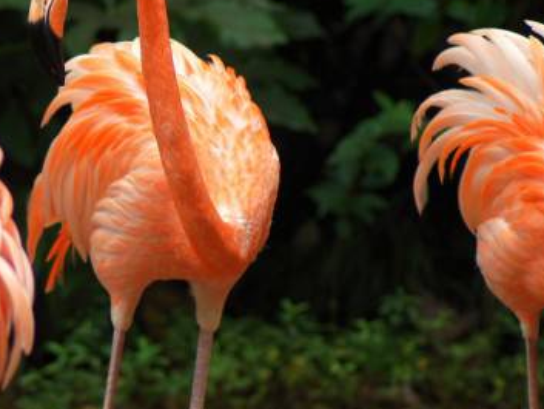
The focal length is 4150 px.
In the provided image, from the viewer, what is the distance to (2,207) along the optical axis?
736cm

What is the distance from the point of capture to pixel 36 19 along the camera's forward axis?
779cm

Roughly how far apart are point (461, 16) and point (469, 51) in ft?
16.0

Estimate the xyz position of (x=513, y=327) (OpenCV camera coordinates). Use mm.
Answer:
(896, 457, 15416)

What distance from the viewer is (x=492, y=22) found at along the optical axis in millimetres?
14958

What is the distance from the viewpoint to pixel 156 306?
1601cm

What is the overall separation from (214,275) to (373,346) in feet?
17.1

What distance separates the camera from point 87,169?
1004cm

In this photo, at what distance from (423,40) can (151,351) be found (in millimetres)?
1802

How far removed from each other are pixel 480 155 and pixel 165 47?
40.3 inches

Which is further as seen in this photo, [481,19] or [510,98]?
[481,19]

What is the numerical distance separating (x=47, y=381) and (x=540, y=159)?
5139mm

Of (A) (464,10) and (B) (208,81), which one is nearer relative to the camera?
(B) (208,81)

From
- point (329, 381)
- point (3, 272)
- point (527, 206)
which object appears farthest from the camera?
point (329, 381)

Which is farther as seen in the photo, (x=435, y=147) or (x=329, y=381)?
(x=329, y=381)

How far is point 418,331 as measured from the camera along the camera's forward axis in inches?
618

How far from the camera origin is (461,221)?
1624 centimetres

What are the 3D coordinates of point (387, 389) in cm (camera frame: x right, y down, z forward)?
(42, 67, 1496)

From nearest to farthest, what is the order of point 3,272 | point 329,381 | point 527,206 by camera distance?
point 3,272 → point 527,206 → point 329,381

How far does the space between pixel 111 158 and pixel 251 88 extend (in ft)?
15.7

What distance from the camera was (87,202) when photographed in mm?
10077

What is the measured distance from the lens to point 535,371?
9786 millimetres

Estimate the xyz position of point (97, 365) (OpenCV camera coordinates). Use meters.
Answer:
(-0.60, 0.55, 14.22)
